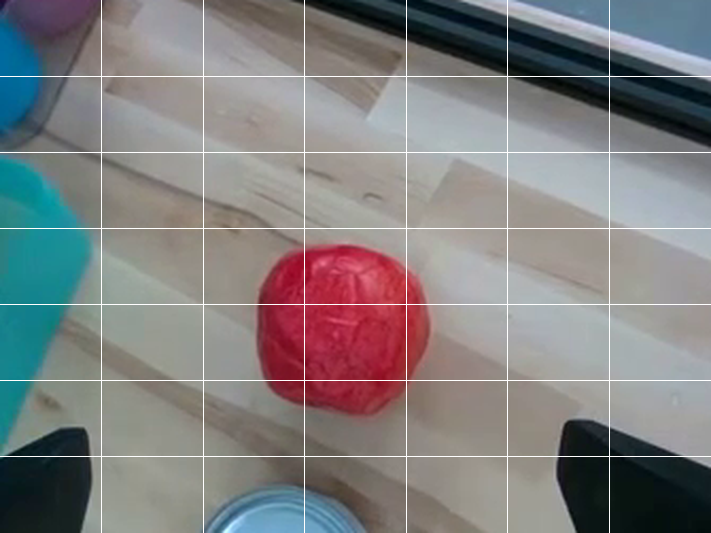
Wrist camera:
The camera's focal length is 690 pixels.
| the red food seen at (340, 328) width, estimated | 75 millimeters |
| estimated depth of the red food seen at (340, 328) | 280 millimeters |
